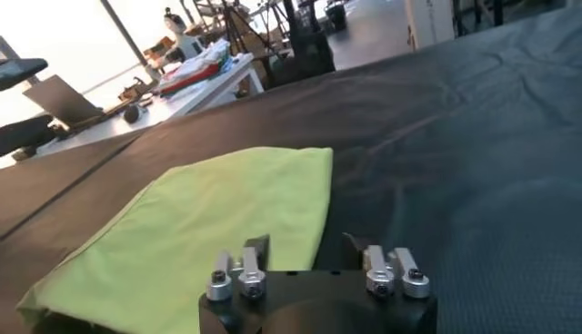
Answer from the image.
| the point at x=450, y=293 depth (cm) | 18 |
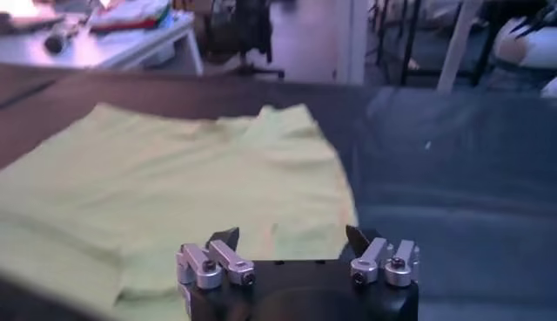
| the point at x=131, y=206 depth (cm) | 40 |
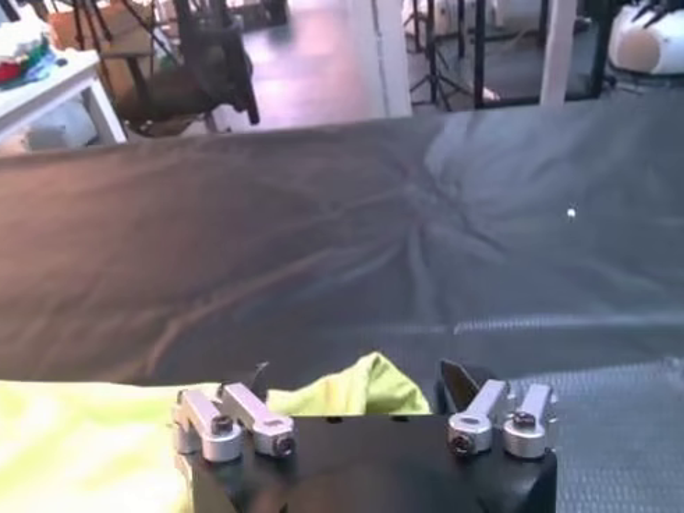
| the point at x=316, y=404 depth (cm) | 24 |
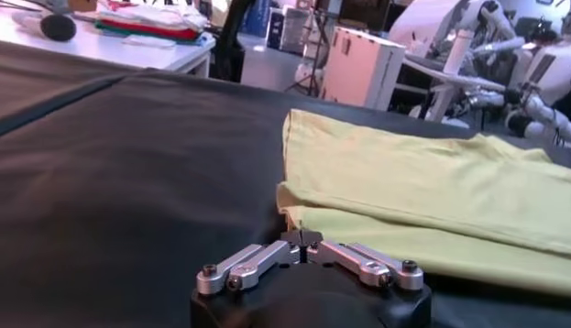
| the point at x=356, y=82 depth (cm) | 136 |
